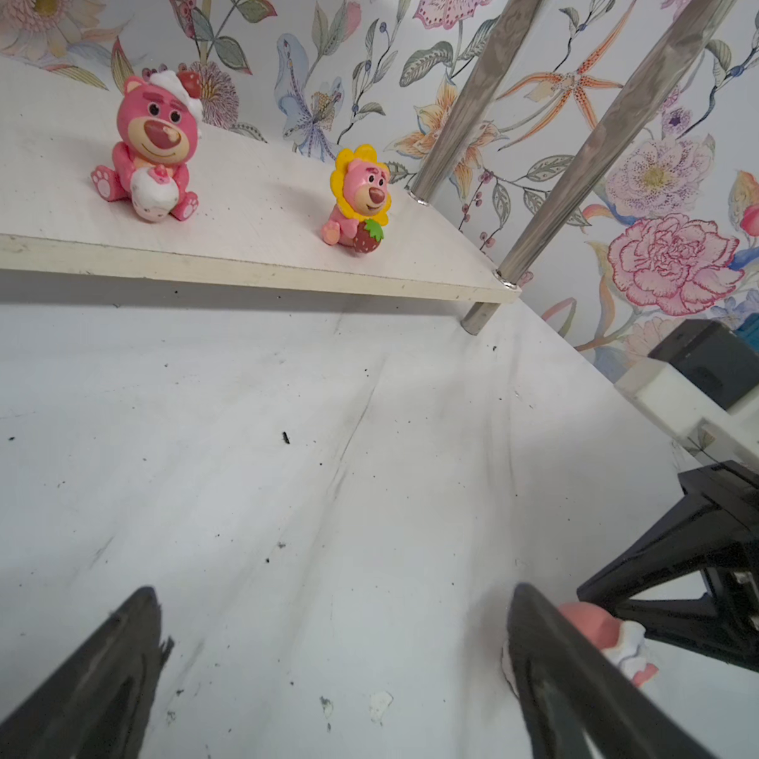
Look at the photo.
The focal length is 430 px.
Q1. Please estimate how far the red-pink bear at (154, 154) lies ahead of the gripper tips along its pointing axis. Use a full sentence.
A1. Moving straight along its axis, the tool tip reaches the level of the red-pink bear at (154, 154) after 166 mm.

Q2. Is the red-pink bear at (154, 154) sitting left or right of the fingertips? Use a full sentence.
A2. The side of the gripper that the red-pink bear at (154, 154) is on is the left.

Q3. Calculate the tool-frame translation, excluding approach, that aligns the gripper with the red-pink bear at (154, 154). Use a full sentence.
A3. The gripper should go 85 mm to the left and 82 mm up.

